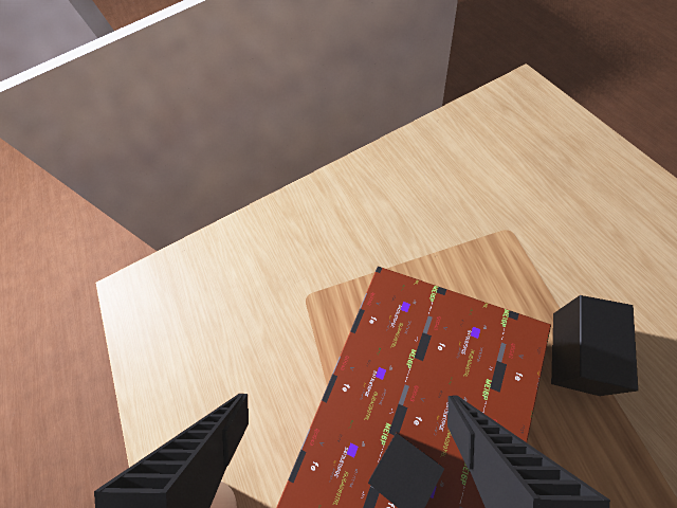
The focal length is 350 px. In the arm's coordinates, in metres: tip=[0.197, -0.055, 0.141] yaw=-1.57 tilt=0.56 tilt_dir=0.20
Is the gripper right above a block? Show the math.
Block: pixel (405, 474)
Spot straight below the gripper: (363, 414)
Offset right in the picture ≈ 0.027 m
Offset up in the picture ≈ -0.033 m
Picture right, in the arm's axes = (cos(yaw), sin(yaw)) = (cos(-1.57), sin(-1.57)) = (0.001, -1.000)
Picture up, in the arm's axes = (-sin(yaw), cos(yaw)) = (1.000, 0.001)
Move = offset right × picture right + offset up × picture up = 0.027 × (0.001, -1.000) + (-0.033) × (1.000, 0.001) = (-0.033, -0.027) m
New position = tip + move = (0.197, -0.055) + (-0.033, -0.027) = (0.164, -0.082) m
Length of the move = √((-0.033)² + (-0.027)²) = 0.043 m
Lined up (within 0.02 m)? 0.043 ≥ 0.02, so no
